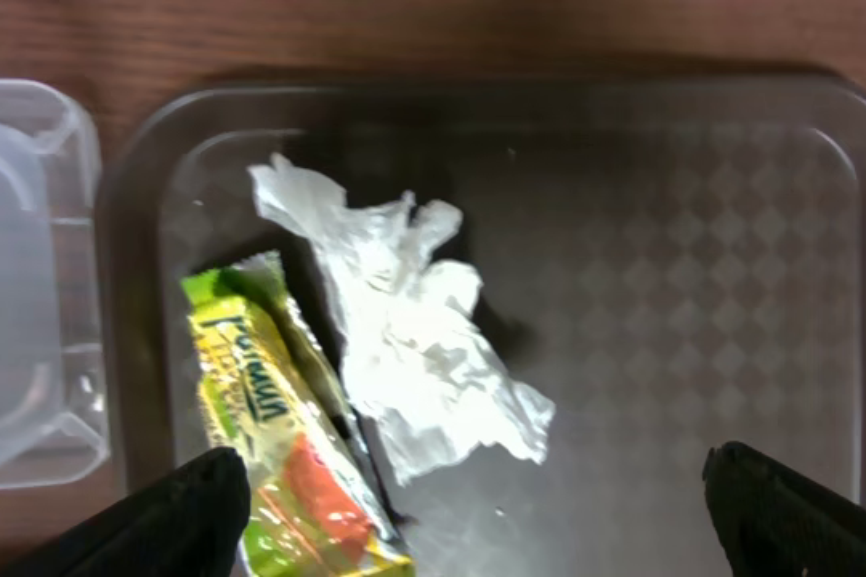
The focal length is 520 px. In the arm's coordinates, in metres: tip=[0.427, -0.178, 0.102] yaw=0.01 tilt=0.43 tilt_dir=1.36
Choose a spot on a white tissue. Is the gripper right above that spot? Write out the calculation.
White tissue: pixel (428, 383)
Where the gripper would land: (446, 383)
Offset right in the image ≈ -0.006 m
Offset up in the image ≈ -0.001 m
Image right, in the arm's axes = (cos(yaw), sin(yaw)) = (cos(0.01), sin(0.01)) = (1.000, 0.010)
Image up, in the arm's axes = (-sin(yaw), cos(yaw)) = (-0.010, 1.000)
Move = offset right × image right + offset up × image up = -0.006 × (1.000, 0.010) + (-0.001) × (-0.010, 1.000) = (-0.006, -0.001) m
New position = tip + move = (0.427, -0.178) + (-0.006, -0.001) = (0.421, -0.179) m
Distance to move = √((-0.006)² + (-0.001)²) = 0.006 m
Lined up (within 0.02 m)? 0.006 < 0.02, so yes
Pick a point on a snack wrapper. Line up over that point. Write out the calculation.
Snack wrapper: pixel (318, 529)
Where the gripper would land: (446, 383)
Offset right in the image ≈ -0.046 m
Offset up in the image ≈ -0.059 m
Image right, in the arm's axes = (cos(yaw), sin(yaw)) = (cos(0.01), sin(0.01)) = (1.000, 0.010)
Image up, in the arm's axes = (-sin(yaw), cos(yaw)) = (-0.010, 1.000)
Move = offset right × image right + offset up × image up = -0.046 × (1.000, 0.010) + (-0.059) × (-0.010, 1.000) = (-0.045, -0.059) m
New position = tip + move = (0.427, -0.178) + (-0.045, -0.059) = (0.382, -0.237) m
Distance to move = √((-0.045)² + (-0.059)²) = 0.074 m
Lined up to begin with (within 0.02 m)? 0.074 ≥ 0.02, so no
